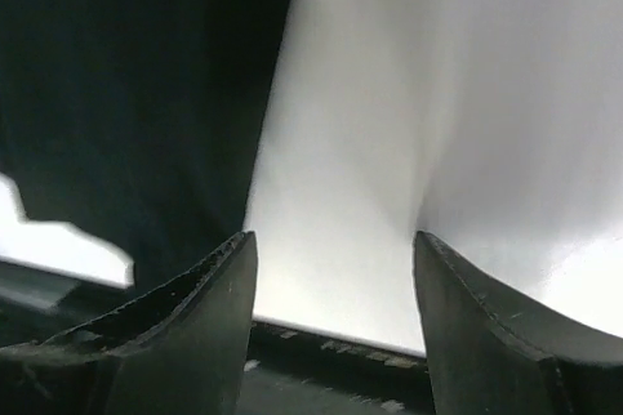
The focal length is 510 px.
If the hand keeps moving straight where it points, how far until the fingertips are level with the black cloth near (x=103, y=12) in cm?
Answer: 7.2 cm
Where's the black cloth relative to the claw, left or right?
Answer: Left
